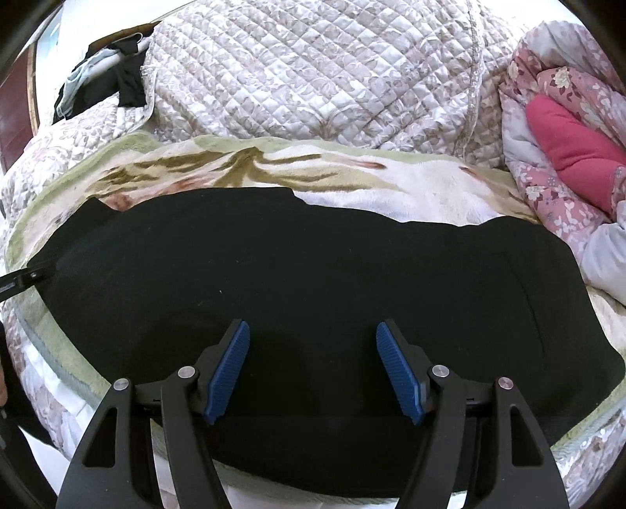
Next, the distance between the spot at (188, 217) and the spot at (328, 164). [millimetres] 191 millimetres
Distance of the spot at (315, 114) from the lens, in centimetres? 40.5 centimetres
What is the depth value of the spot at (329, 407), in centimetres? 9.6 centimetres
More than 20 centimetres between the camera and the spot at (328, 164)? Yes
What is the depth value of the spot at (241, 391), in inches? 4.0 inches
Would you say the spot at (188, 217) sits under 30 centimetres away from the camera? Yes
